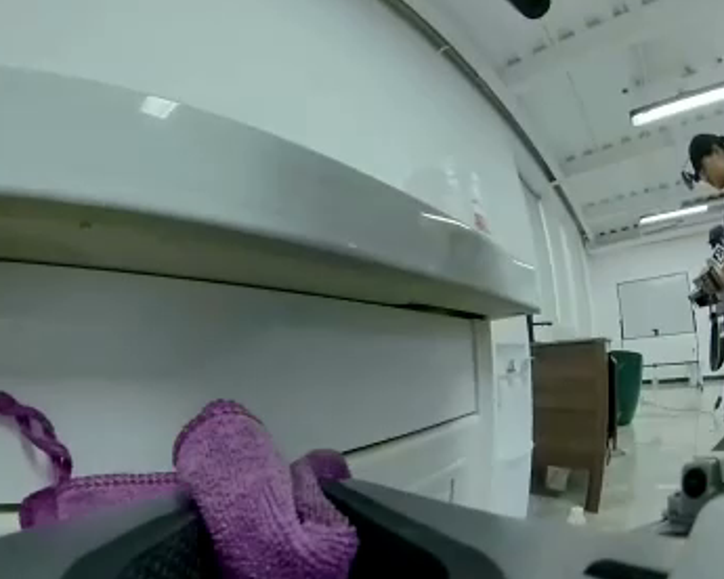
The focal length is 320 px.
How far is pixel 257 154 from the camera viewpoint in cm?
10.1

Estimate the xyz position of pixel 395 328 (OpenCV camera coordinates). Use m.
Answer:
(0.023, 0.026, 0.222)

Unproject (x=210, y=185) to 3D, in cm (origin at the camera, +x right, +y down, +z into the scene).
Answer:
(-4.3, -3.2, 8.6)

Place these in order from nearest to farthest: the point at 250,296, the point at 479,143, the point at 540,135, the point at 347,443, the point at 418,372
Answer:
the point at 250,296 → the point at 347,443 → the point at 418,372 → the point at 479,143 → the point at 540,135

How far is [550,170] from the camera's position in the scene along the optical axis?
3.588 m

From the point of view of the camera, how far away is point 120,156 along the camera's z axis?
0.067 m

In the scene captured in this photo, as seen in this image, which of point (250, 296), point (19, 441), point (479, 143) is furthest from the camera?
point (479, 143)

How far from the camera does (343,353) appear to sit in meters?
0.179

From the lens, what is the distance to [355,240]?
0.419ft

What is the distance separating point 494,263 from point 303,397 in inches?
6.68

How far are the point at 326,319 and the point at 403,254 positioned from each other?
2.19 inches

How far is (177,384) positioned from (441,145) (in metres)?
1.681

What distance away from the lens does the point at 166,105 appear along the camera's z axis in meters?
0.080

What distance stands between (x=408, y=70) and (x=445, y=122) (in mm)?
332

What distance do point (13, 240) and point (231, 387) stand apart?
0.333ft

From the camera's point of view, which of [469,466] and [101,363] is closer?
[101,363]

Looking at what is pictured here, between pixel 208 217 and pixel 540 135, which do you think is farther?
pixel 540 135

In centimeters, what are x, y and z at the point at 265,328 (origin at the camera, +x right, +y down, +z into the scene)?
(-4.5, 1.8, 14.3)

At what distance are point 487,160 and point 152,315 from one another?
2.304 metres

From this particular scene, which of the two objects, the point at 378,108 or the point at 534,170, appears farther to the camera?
the point at 534,170

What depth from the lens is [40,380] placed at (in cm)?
6.8

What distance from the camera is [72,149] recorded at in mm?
57

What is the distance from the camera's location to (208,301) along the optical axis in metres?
0.124
